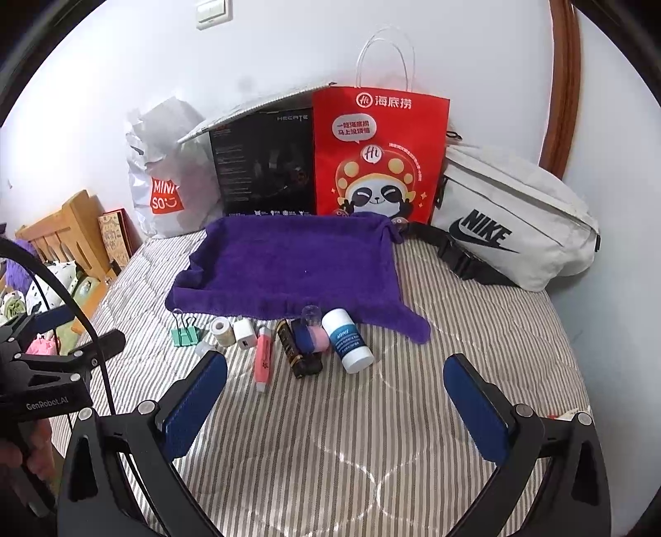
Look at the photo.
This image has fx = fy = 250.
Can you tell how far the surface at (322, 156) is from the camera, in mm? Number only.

412

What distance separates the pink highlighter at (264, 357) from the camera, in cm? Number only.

28.8

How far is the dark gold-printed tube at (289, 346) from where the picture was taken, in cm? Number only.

29.3

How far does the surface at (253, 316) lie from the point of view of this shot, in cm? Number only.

33.8

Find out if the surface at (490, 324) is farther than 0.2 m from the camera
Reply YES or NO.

YES.

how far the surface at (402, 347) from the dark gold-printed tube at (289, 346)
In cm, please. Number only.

14.2

